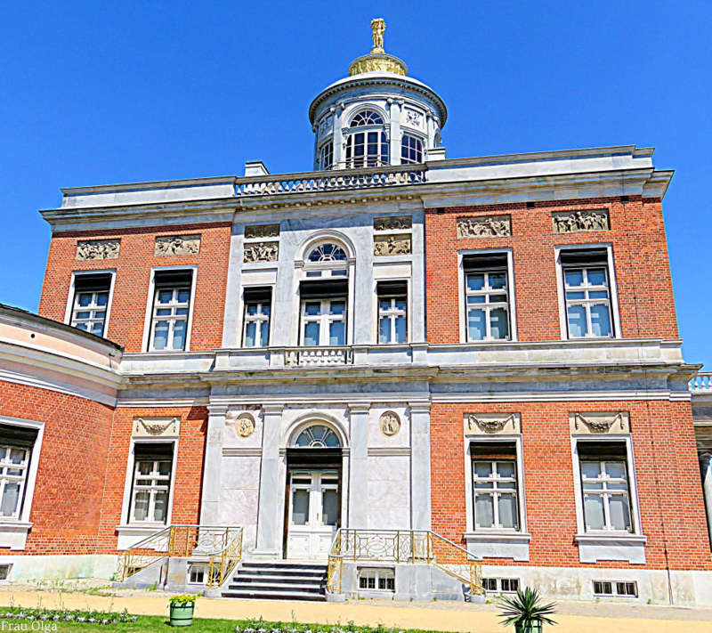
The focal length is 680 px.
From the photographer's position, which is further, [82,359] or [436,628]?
[82,359]

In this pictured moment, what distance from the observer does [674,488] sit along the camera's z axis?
650 inches

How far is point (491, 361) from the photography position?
1825 cm

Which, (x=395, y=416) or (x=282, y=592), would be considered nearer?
(x=282, y=592)

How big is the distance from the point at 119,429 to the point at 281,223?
303 inches

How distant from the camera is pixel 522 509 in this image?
16953 mm

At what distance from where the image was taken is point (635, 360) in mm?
17516

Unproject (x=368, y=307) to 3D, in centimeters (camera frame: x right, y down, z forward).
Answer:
(34, -25, 1942)

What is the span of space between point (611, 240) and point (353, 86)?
14.4m

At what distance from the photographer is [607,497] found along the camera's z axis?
16828 millimetres

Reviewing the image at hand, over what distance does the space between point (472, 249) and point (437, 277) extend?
127 centimetres

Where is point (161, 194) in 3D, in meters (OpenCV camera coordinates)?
(-6.23, -3.91, 21.83)

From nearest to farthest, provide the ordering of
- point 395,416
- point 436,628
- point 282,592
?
point 436,628
point 282,592
point 395,416

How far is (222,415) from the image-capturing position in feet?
62.6

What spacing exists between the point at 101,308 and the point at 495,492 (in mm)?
13011

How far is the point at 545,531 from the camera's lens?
16.7 metres

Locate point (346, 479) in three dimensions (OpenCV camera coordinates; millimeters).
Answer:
(-246, 4290, 17938)

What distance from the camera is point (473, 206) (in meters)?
19.7

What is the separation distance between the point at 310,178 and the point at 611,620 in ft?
47.0

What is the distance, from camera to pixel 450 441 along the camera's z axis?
17.8 m

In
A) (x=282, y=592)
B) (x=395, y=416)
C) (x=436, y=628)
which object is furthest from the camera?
(x=395, y=416)

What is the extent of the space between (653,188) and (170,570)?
53.3 feet
